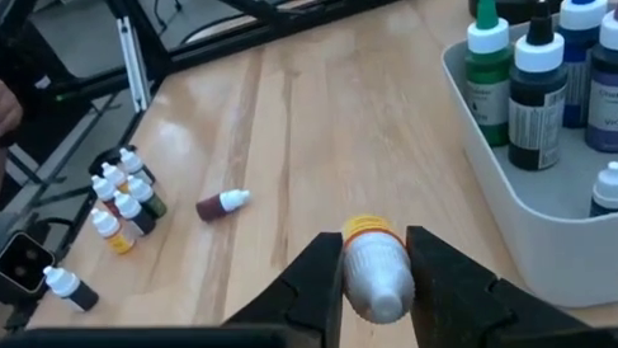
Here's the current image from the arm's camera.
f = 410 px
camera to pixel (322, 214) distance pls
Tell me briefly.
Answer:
I'd say 33.8 centimeters.
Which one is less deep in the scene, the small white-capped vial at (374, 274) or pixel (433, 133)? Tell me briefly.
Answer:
I'd say the small white-capped vial at (374, 274).
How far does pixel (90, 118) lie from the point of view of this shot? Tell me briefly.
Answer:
Pixel (90, 118) sits about 303.1 centimeters away.
